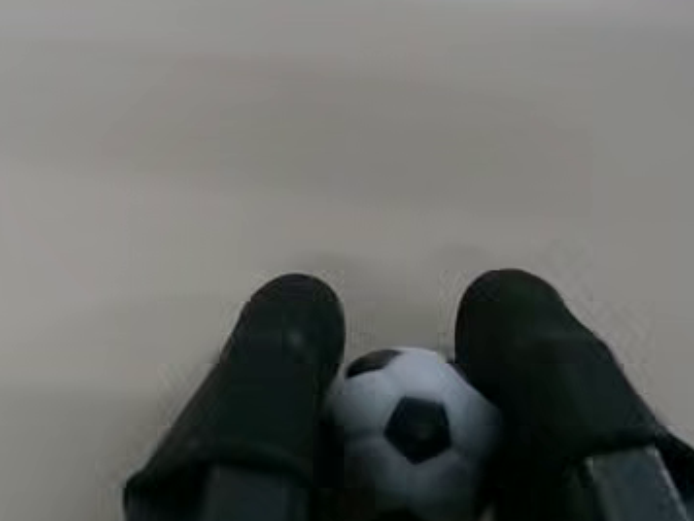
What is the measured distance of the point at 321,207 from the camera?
12.3cm

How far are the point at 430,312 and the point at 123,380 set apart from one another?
0.04 meters

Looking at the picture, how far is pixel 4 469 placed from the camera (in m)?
0.09

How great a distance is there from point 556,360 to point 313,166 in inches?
2.61

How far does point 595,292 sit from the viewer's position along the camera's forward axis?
11.5 centimetres

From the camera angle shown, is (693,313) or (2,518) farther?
(693,313)

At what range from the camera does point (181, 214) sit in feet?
0.39

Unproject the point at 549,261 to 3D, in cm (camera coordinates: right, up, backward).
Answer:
(3.1, 0.0, -11.9)

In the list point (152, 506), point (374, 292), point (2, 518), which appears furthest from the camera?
point (374, 292)

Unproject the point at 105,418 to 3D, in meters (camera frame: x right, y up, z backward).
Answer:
(-0.030, -0.020, -0.096)

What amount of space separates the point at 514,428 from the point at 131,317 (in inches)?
2.26

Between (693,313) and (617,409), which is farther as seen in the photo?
(693,313)

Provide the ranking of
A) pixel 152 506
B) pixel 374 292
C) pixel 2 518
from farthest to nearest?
pixel 374 292 → pixel 2 518 → pixel 152 506

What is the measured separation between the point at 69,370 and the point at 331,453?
0.04m

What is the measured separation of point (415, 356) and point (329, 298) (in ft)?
0.05

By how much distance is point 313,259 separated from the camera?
0.382ft

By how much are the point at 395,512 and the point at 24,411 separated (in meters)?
0.05

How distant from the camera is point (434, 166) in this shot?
0.427ft

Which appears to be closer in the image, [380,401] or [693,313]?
[380,401]

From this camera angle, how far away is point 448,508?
0.249 feet

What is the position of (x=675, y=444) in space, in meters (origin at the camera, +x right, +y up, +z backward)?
(0.028, -0.016, -0.065)

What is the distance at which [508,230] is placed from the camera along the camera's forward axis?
12.2 centimetres

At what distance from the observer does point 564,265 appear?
118 millimetres
